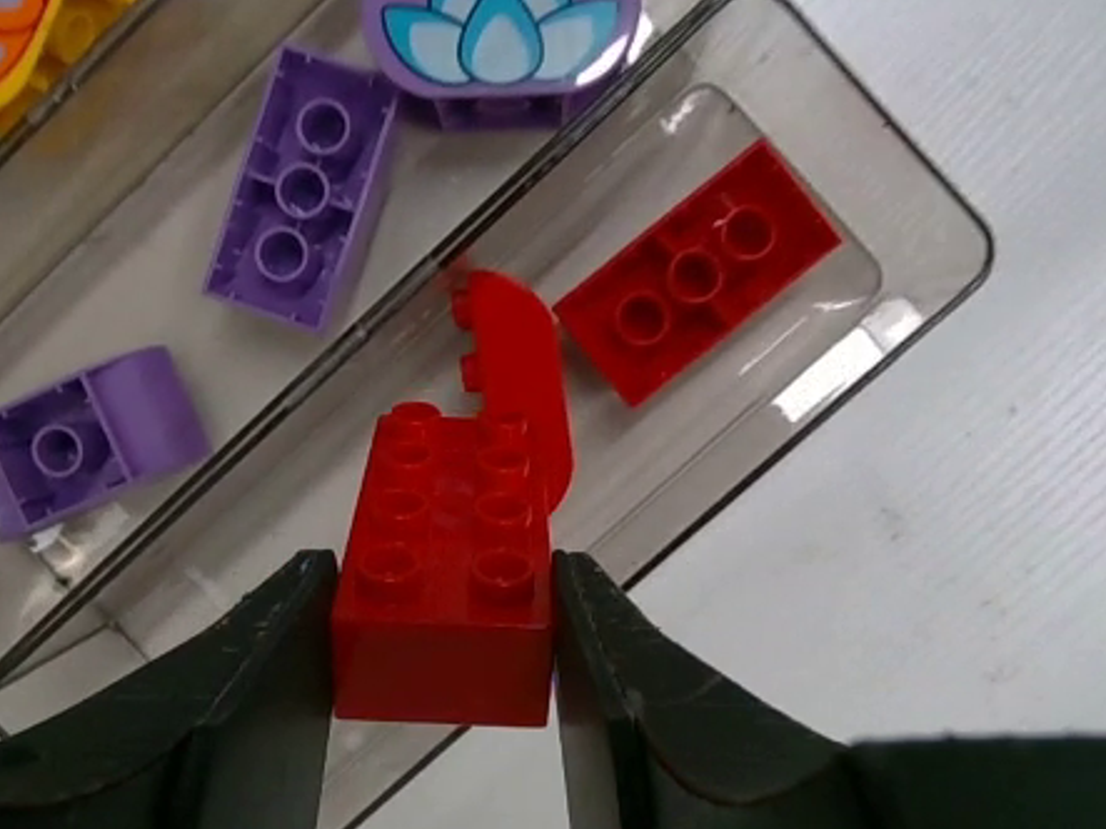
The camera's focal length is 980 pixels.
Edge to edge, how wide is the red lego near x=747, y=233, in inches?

1.2 in

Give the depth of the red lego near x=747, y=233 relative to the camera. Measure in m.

0.233 m

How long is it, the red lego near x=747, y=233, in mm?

64 mm

